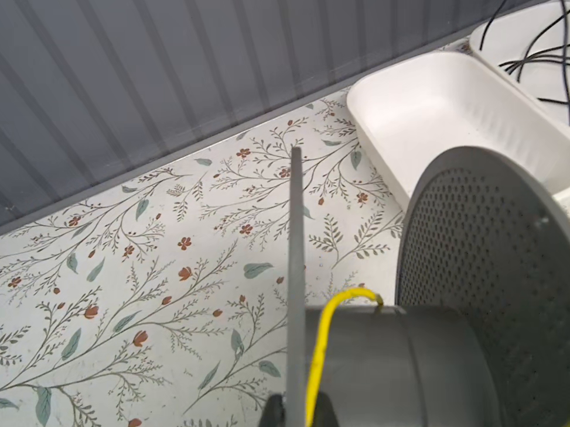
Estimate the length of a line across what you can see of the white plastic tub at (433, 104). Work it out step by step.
True size: about 19.1 cm
Edges: (357, 133), (553, 122)
Apparent size = sqrt((553 - 357)^2 + (133 - 122)^2) = 196 px
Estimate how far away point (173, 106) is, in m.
0.565
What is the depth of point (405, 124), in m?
0.512
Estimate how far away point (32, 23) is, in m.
0.441
